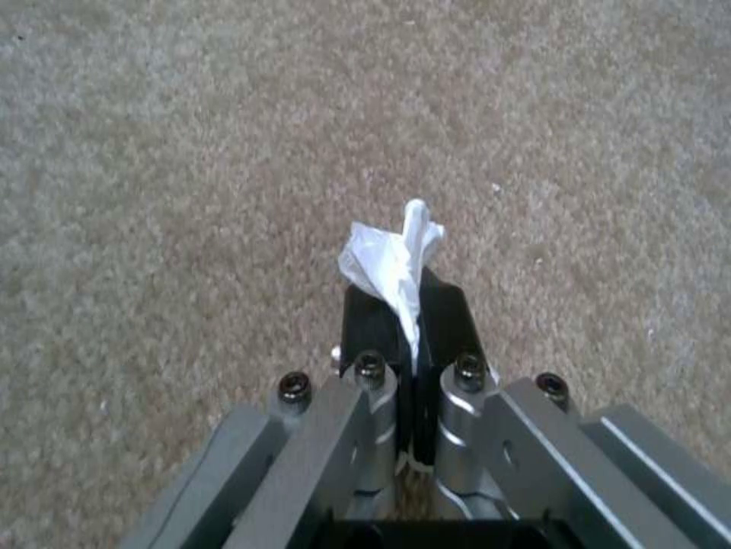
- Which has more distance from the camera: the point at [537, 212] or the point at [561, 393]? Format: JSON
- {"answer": "point at [537, 212]"}
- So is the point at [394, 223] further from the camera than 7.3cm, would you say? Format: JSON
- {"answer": true}
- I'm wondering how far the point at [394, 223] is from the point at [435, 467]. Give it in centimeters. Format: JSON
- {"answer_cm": 7.5}
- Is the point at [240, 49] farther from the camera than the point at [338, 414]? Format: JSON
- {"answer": true}
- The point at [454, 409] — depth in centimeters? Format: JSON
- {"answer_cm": 8.9}
